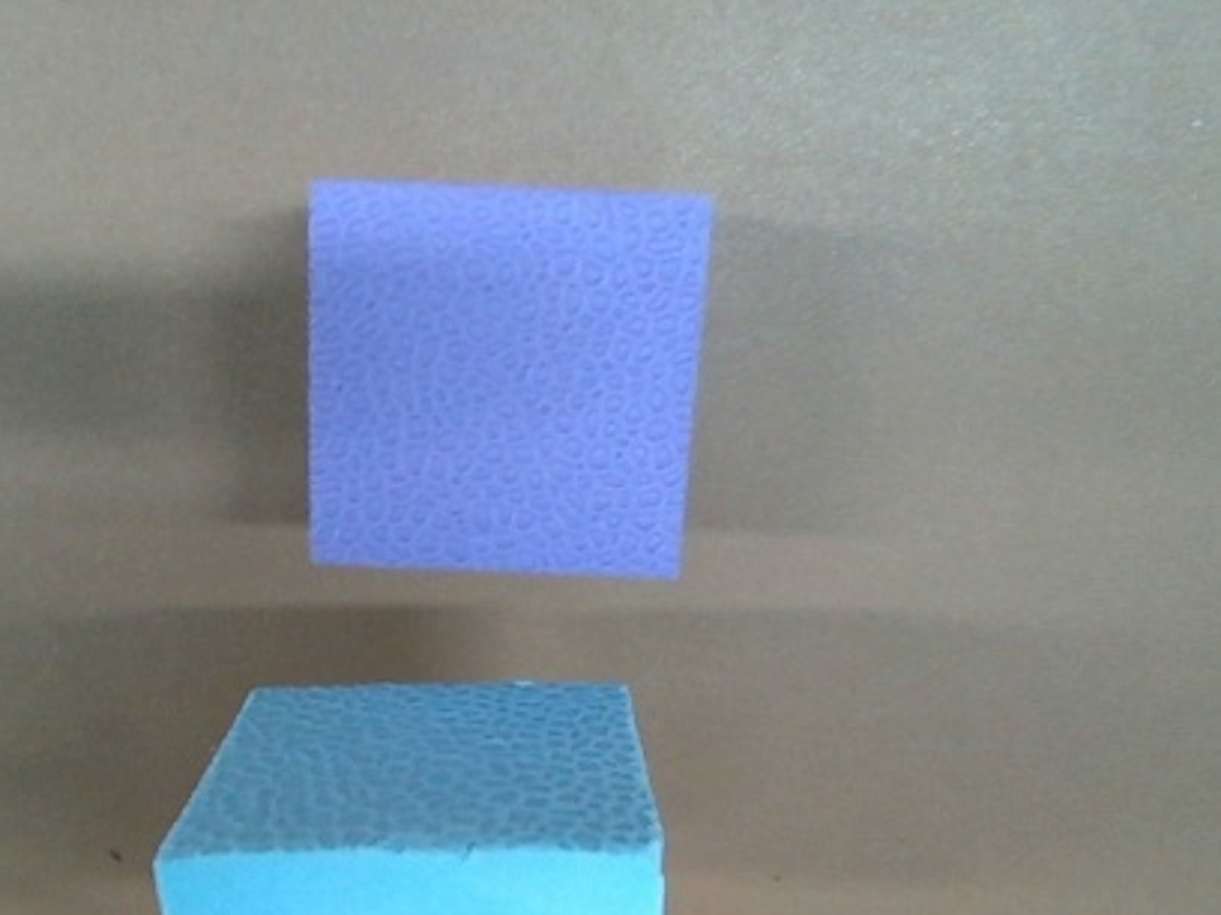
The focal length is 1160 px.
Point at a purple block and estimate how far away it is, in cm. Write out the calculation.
Pixel: (507, 336)
Edge pixels: (311, 372), (691, 386)
Size in the image = sqrt((691 - 311)^2 + (386 - 372)^2) = 380 px
Actual size ≈ 5.9 cm
Depth = focal length * actual size / size in the image = 1160 * 5.9 / 380 = 18.0 cm
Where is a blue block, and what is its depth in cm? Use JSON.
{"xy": [414, 874], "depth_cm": 13.0}
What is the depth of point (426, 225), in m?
0.17
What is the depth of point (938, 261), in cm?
22.8
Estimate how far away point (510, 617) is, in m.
0.25
